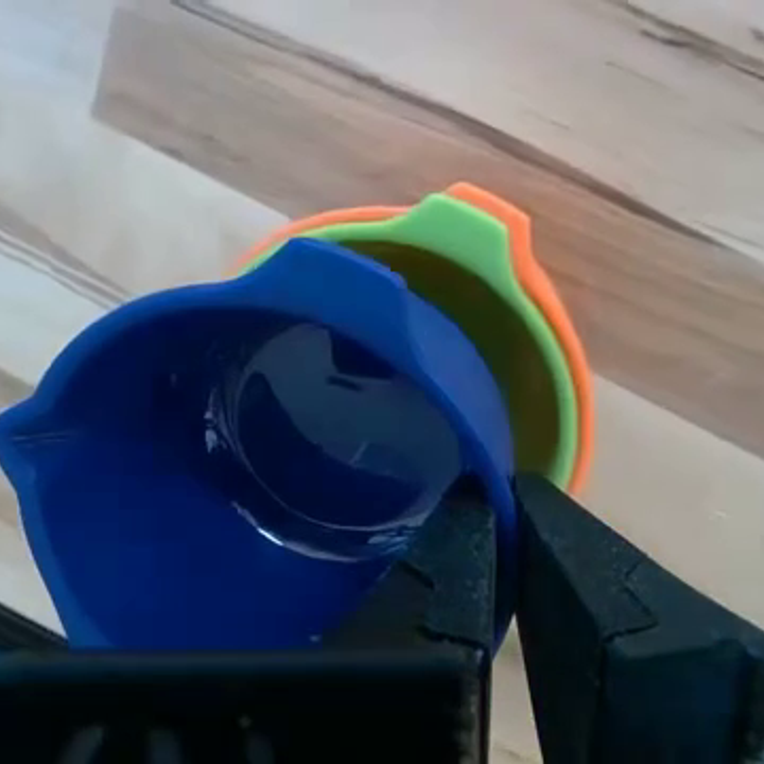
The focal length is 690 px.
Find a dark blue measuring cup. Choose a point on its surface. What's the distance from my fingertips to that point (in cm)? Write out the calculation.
Where the fingertips would meet: at (503, 501), depth ≈ 10.9 cm
Dark blue measuring cup: at (238, 444), depth ≈ 13.9 cm
Ahead = object depth - fingertip depth = 13.9 - 10.9 = 3.0 cm
Right of the fingertips ≈ -5.1 cm
Down from the fingertips ≈ -0.6 cm
Total distance = √(ahead² + right² + down²) = √(3.0² + (-5.1)² + (-0.6)²) = 5.9 cm
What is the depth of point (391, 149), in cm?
17.7
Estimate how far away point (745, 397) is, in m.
0.182
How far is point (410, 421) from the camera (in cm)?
13.6
